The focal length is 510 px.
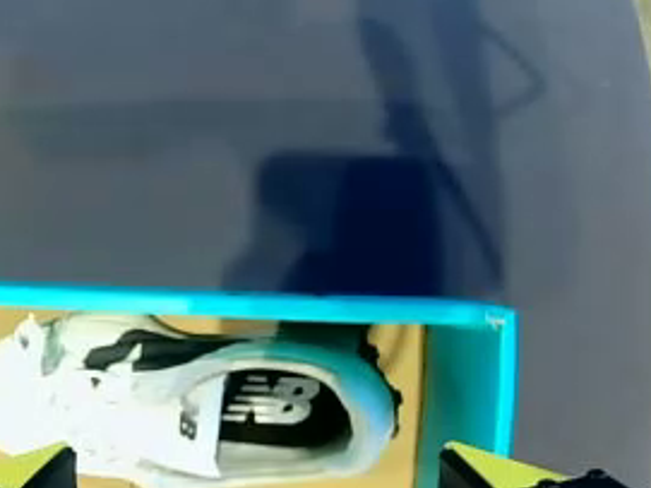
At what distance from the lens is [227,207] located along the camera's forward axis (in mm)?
357

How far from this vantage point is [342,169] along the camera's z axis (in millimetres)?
364

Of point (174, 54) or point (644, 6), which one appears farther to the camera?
point (644, 6)

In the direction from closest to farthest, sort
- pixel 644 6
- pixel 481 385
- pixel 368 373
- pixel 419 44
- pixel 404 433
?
pixel 481 385, pixel 368 373, pixel 404 433, pixel 419 44, pixel 644 6

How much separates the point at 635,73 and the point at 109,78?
18.14 inches

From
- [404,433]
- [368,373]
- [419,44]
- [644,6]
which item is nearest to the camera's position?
[368,373]

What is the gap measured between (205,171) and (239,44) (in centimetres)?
10.5

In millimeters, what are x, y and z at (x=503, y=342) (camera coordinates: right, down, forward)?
(81, 44, 218)

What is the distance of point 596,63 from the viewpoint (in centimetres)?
38.7

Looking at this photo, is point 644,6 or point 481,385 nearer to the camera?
point 481,385

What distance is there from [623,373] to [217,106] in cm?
39.1

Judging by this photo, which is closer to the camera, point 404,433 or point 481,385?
point 481,385

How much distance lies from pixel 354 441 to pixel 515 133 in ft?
0.88

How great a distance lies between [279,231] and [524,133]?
20.8 centimetres

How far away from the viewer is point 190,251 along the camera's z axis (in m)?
0.35

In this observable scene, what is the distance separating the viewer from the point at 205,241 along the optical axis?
1.161 ft

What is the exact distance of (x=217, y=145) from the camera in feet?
1.18

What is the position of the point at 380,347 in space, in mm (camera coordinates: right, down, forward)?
(40, 72, 350)

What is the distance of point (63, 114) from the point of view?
35.6cm

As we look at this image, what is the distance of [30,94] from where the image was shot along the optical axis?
1.169 feet

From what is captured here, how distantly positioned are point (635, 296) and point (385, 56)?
0.28m

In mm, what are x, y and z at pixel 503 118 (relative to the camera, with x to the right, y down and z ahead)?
(141, -98, 375)

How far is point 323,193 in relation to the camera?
1.187ft
